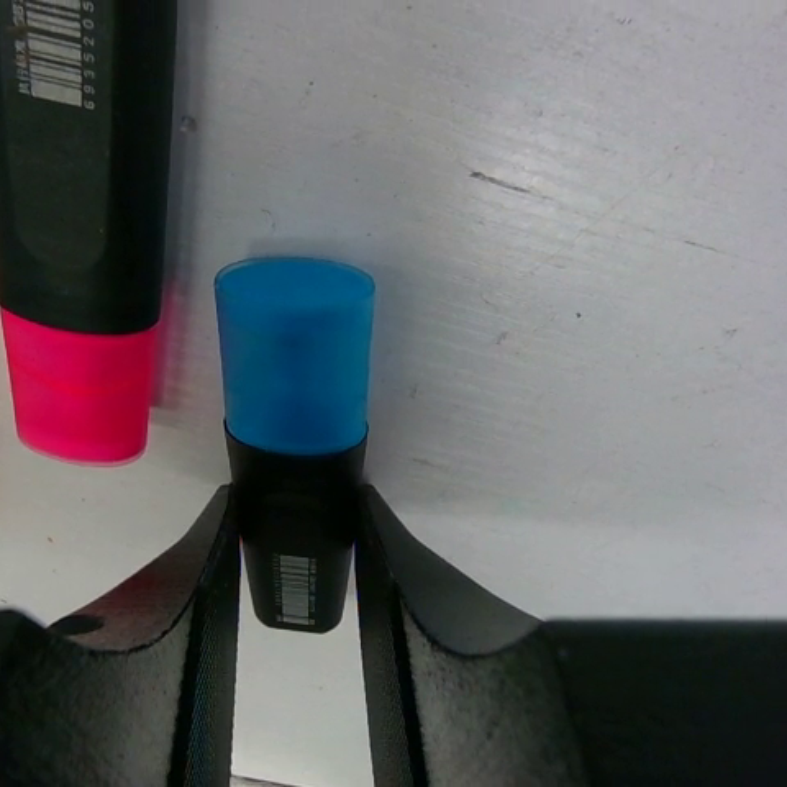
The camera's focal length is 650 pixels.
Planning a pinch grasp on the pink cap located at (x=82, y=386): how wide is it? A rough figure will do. ~24 millimeters
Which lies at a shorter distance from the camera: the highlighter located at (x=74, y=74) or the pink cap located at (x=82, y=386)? the highlighter
